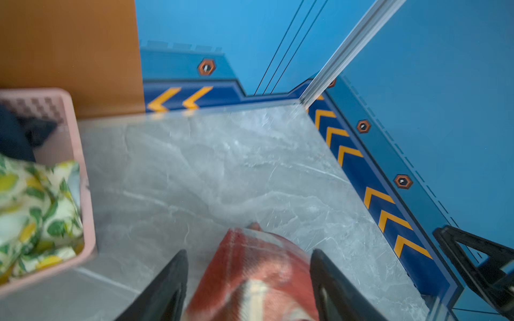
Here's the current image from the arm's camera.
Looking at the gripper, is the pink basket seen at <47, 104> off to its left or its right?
Left, judging by the image.
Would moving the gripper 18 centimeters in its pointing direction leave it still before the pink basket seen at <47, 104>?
yes
